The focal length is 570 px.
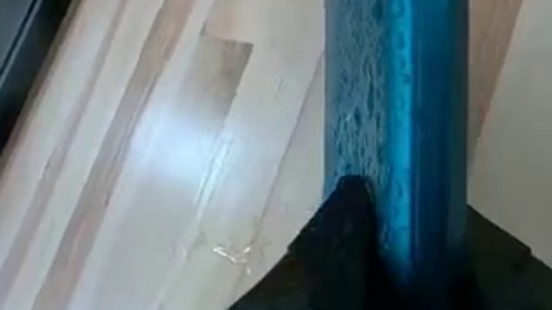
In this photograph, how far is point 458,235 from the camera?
70 mm

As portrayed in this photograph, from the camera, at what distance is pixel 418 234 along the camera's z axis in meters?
0.07

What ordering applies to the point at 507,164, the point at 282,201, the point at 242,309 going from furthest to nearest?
the point at 282,201
the point at 507,164
the point at 242,309

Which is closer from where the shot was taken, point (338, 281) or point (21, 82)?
point (338, 281)

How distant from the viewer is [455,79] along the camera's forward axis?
67mm

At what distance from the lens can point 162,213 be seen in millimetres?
329

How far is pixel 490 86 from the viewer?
0.767ft

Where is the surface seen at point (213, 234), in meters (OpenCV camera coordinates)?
(-0.031, 0.041, 0.303)

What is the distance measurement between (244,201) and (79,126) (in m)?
0.16

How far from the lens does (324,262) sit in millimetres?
71

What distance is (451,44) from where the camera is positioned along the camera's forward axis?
0.217 ft

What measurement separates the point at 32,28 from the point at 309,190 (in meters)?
0.29

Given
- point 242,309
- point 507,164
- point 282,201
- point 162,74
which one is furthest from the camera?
point 162,74

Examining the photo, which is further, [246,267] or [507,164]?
[246,267]

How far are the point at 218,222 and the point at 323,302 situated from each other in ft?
0.80

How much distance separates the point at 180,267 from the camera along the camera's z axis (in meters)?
0.31

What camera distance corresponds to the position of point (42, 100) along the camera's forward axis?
43.1cm

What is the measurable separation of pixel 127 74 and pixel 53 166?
0.08 meters

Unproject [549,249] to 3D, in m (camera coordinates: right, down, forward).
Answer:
(0.103, 0.036, 0.205)

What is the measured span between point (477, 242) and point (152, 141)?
293 millimetres

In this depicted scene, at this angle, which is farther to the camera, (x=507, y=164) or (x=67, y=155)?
(x=67, y=155)

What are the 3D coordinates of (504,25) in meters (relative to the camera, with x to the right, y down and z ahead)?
(0.101, -0.057, 0.236)

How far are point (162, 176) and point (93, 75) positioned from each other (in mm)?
113
